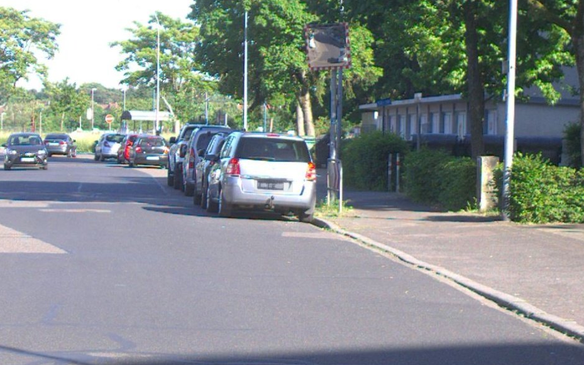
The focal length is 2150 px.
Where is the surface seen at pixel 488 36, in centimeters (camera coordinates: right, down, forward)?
(427, -317, 4721)

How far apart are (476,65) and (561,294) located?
3518 cm

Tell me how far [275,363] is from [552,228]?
20.4m

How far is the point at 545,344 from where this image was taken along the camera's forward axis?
55.7 ft

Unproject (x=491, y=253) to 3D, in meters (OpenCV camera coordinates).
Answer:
(2.68, 0.95, 29.20)

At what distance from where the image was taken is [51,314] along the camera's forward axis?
17904mm

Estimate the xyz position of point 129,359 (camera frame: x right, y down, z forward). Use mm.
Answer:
(-1131, 1230, 15010)

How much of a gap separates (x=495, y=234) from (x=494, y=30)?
15.3 meters

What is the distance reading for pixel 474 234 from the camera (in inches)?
1339

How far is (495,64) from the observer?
48.7 m

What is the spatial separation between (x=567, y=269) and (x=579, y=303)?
16.9ft

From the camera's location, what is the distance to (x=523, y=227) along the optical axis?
35.3m

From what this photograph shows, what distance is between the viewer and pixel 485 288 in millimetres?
23165

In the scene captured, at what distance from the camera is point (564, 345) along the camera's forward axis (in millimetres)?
17019

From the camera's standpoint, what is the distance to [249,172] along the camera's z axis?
38.9m

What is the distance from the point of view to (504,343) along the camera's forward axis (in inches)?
662
